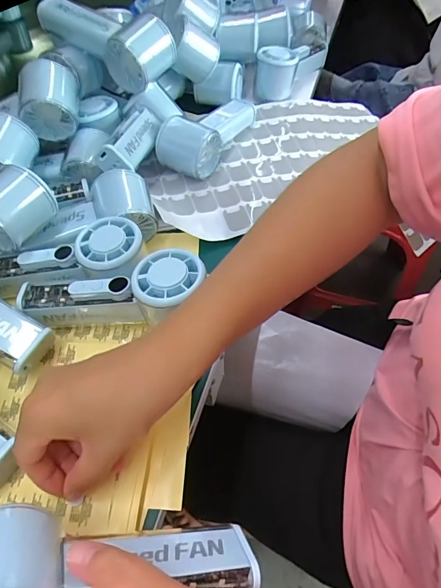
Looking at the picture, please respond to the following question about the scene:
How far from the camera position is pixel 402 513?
35.1cm

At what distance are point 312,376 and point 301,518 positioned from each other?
0.559 feet

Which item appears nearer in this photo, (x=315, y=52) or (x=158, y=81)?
(x=158, y=81)

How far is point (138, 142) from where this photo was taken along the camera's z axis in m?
0.414

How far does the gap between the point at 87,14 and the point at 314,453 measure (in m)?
0.580

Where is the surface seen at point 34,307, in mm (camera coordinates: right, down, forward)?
(-151, 11, 311)

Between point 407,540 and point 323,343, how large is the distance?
0.681 feet

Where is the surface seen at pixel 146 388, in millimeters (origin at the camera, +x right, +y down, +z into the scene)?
(-42, 54, 222)

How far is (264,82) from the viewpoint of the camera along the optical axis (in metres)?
0.539

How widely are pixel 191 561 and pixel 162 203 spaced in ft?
1.088

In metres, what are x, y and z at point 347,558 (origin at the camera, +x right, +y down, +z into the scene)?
(0.132, 0.276, 0.409)

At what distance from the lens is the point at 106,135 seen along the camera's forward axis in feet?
1.377

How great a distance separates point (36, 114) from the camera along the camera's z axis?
387mm

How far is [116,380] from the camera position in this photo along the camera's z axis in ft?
0.719

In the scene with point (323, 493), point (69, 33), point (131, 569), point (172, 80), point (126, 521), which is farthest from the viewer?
point (172, 80)

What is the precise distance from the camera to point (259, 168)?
0.460 meters

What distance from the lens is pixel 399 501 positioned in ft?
1.159

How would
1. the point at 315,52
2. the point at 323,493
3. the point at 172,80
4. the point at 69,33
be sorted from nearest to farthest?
the point at 69,33
the point at 323,493
the point at 172,80
the point at 315,52

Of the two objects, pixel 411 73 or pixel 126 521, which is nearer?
pixel 126 521

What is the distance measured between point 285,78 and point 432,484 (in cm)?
51.6

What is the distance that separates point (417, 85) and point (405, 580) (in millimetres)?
793

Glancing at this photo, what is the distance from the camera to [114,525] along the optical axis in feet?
0.834

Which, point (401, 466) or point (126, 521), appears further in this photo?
point (401, 466)
